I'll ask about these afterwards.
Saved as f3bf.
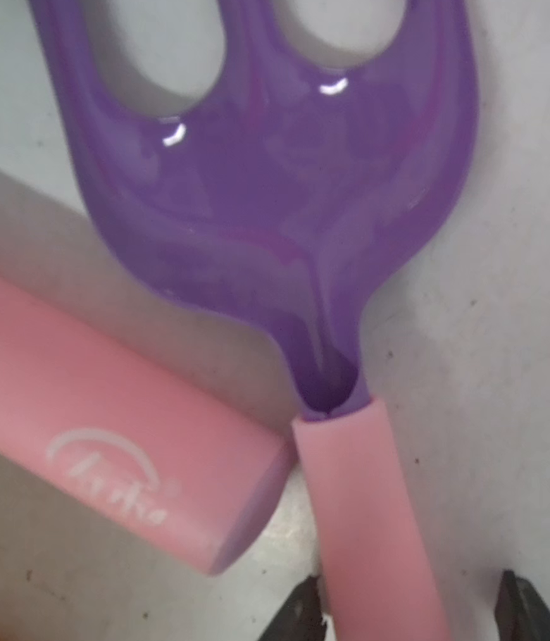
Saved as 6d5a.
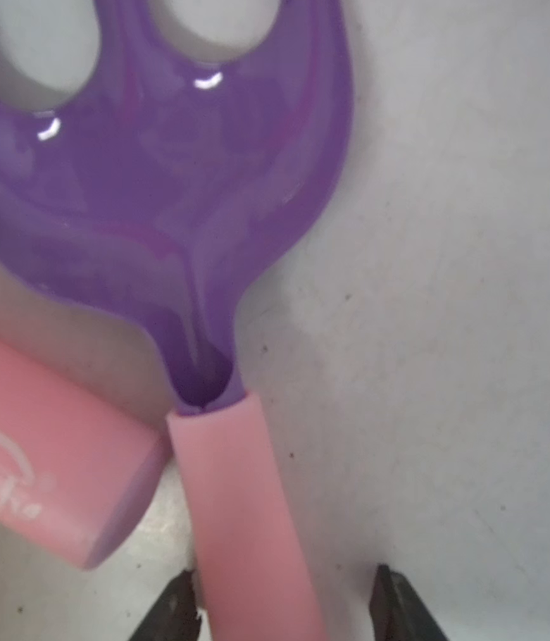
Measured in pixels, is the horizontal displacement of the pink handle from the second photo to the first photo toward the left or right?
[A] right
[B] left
A

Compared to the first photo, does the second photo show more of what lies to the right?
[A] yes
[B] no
A

